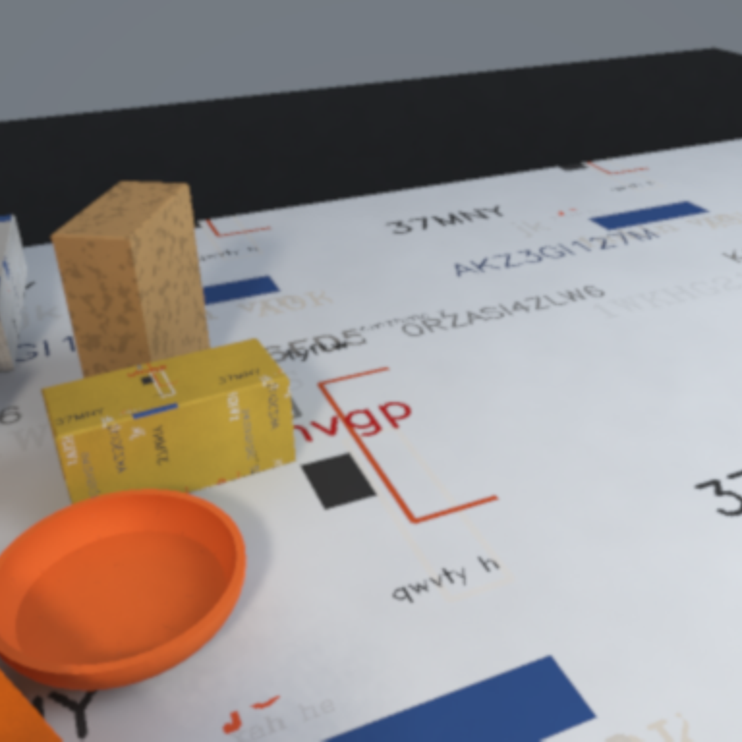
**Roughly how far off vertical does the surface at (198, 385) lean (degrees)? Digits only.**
90

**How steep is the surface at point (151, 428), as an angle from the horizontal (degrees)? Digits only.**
90

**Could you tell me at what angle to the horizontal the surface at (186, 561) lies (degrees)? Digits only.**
0

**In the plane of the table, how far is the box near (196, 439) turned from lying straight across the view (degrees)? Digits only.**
26

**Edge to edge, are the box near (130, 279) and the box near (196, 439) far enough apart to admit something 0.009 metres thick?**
nope

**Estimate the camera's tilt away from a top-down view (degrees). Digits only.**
59

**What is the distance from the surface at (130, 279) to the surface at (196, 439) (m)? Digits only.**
0.057

